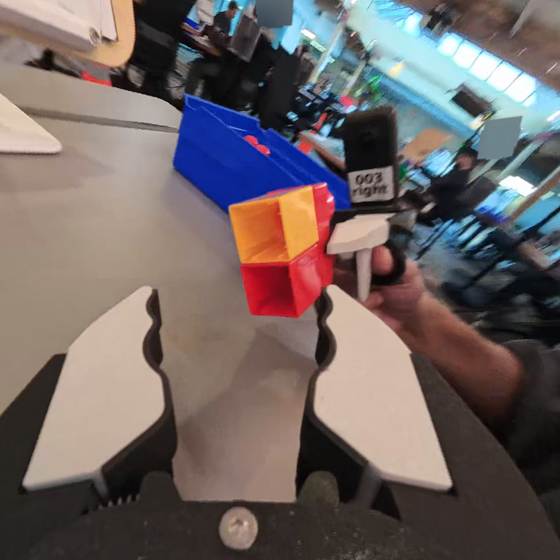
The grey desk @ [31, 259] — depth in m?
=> It's 0.225 meters away.
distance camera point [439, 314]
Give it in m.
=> It's 0.373 meters away.
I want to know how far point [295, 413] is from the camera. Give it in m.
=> Roughly 0.253 meters from the viewpoint.
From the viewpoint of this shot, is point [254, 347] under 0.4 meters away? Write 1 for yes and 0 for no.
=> 1
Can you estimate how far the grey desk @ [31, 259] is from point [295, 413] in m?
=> Around 0.244 meters, point to point.
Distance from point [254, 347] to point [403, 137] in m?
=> Roughly 5.740 meters.
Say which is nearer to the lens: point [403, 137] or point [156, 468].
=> Looks like point [156, 468].
